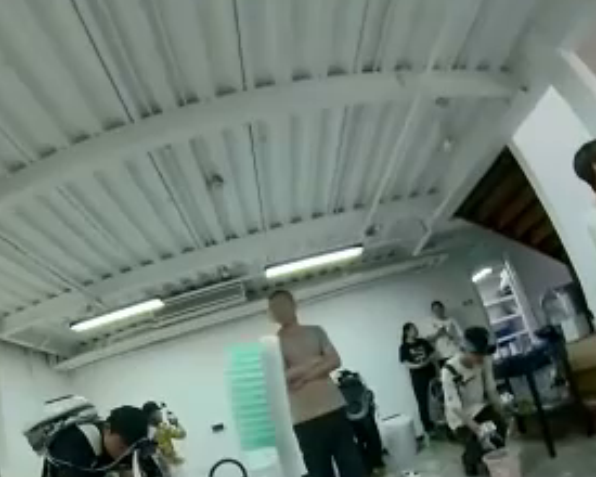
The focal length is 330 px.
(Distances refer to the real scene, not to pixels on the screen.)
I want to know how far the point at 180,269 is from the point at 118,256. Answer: Roughly 0.64 m
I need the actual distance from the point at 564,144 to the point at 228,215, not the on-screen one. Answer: Roughly 2.90 m
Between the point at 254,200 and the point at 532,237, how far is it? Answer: Roughly 3.43 m
